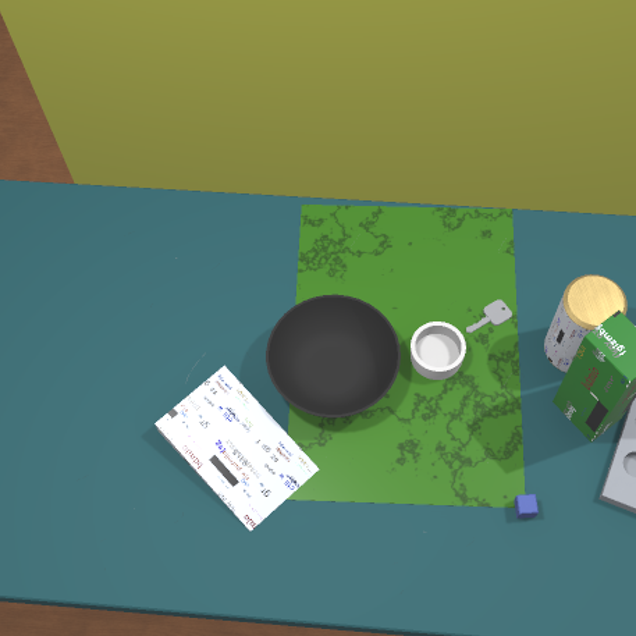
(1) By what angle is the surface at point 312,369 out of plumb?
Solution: About 89°
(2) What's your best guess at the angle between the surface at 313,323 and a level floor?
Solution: About 50°
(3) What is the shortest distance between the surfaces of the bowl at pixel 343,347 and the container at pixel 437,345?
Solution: About 2.0 centimeters
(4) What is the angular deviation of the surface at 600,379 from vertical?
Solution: About 0°
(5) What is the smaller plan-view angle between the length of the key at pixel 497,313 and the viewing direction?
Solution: About 61°
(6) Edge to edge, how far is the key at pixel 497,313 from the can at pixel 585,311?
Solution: About 4.6 centimeters
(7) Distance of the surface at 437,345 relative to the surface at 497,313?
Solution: About 8.3 centimeters
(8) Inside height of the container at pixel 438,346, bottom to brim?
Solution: About 2.1 centimeters
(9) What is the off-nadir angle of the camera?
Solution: About 26°
